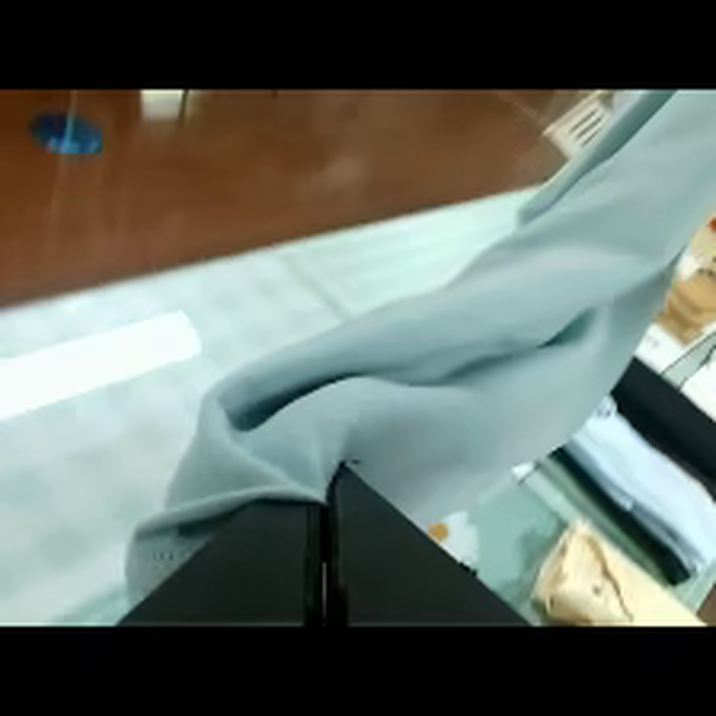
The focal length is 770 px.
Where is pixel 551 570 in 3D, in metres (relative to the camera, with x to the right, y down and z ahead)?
(0.262, 0.242, 0.924)

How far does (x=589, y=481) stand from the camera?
3.571 ft

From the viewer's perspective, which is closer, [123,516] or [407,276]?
[123,516]

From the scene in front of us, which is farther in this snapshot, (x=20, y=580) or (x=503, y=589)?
(x=503, y=589)

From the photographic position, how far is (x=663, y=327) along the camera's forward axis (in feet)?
4.940

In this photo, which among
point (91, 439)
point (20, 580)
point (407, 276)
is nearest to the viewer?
point (20, 580)

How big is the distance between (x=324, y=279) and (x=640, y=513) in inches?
22.18

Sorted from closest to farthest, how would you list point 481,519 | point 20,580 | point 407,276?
point 20,580 → point 481,519 → point 407,276

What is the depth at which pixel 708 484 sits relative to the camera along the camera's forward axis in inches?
44.57

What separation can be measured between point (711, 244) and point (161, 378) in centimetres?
125.8

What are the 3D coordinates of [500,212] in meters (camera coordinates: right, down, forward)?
(0.351, -0.332, 1.616)

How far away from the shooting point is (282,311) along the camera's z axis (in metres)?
1.085

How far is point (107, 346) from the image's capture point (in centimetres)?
90.3

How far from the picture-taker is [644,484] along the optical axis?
3.458 feet

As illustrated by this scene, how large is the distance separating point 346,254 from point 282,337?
27.4 centimetres

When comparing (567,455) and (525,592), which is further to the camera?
(567,455)

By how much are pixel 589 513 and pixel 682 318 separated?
65.7 cm

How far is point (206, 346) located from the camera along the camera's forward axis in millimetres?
971

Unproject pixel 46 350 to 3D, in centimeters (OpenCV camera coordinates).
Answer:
(-32.2, -2.3, 86.2)

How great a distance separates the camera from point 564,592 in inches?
34.34

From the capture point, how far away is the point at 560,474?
3.529ft

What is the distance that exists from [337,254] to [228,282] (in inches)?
9.26

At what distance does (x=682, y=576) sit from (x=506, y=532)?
0.810ft
